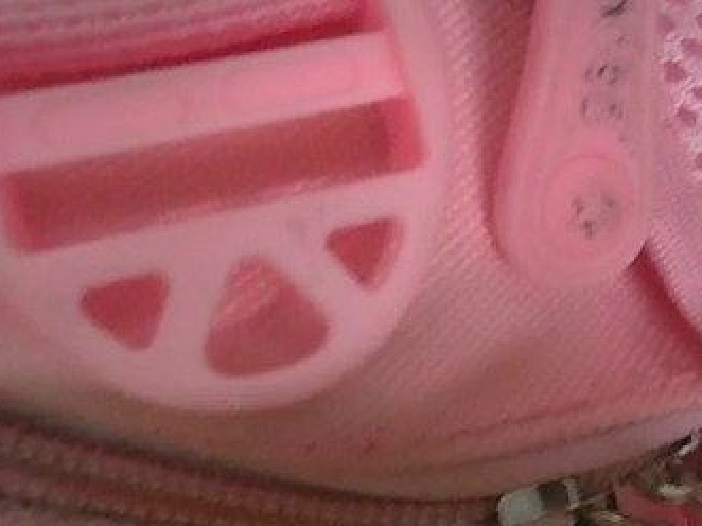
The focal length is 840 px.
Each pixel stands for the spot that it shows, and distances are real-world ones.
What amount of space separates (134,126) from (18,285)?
13mm

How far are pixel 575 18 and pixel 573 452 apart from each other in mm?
39

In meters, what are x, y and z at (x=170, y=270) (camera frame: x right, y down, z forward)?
(-0.013, 0.001, 0.062)

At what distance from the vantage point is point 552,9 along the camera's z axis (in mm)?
64

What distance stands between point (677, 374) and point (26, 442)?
5.7cm

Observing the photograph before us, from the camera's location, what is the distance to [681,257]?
73 mm

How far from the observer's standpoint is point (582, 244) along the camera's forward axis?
6.8cm

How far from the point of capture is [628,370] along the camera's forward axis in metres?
0.075

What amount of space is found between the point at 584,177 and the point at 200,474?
42mm

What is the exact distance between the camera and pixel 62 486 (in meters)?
0.074

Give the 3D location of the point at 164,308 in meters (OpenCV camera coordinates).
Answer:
(-0.013, 0.003, 0.062)

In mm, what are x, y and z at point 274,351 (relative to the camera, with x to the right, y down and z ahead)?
(-6, 7, 64)

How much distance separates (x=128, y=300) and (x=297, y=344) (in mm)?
13

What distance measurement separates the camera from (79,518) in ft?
0.245

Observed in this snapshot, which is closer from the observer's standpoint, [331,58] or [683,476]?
[331,58]

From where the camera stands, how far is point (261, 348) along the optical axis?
0.211 feet

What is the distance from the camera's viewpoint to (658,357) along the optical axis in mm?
75

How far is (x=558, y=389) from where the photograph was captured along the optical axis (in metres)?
0.075

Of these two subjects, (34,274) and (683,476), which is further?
(683,476)
